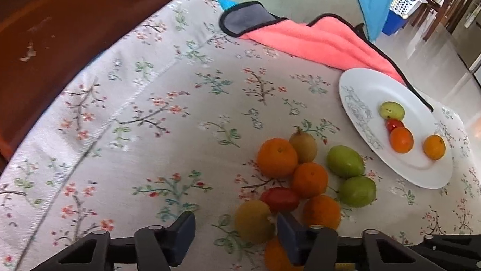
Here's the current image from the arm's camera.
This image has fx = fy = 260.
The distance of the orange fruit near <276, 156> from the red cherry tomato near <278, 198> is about 3cm.
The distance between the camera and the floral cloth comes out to 22cm.
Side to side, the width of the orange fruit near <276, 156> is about 3cm.
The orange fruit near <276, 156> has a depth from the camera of 20cm.
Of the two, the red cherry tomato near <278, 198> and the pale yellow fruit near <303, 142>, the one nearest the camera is the red cherry tomato.
